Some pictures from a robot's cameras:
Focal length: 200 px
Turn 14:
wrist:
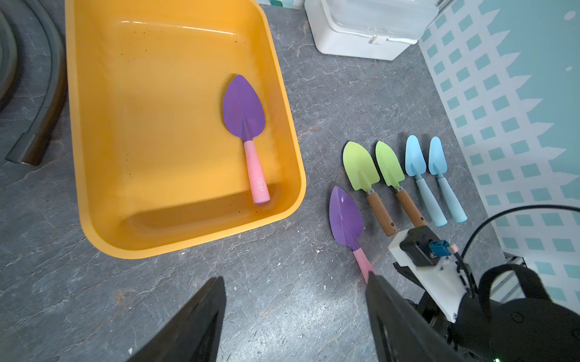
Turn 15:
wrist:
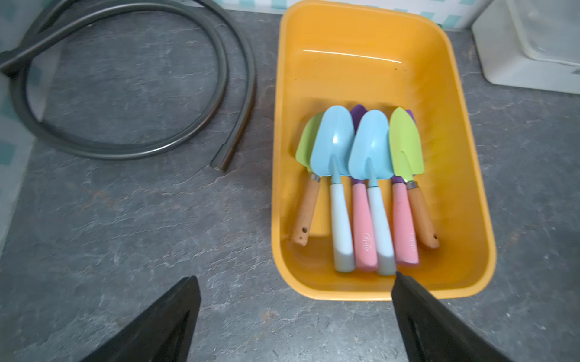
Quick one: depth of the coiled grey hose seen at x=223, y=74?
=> 30.2 centimetres.
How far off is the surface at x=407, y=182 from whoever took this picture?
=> 29.3 centimetres.
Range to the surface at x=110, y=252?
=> 24.0 centimetres.
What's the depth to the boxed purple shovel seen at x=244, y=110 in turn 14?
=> 35.1 centimetres.
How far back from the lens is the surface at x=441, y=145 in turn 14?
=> 52.3 centimetres.
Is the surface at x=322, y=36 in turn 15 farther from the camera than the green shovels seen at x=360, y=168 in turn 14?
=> No.
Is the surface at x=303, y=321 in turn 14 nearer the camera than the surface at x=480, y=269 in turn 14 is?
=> Yes.
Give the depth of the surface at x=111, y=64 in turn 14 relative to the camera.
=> 29.3 centimetres.
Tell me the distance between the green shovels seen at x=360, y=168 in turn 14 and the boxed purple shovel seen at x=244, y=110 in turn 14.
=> 25.6 centimetres.
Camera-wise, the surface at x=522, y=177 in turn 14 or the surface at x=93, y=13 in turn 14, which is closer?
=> The surface at x=93, y=13 in turn 14.
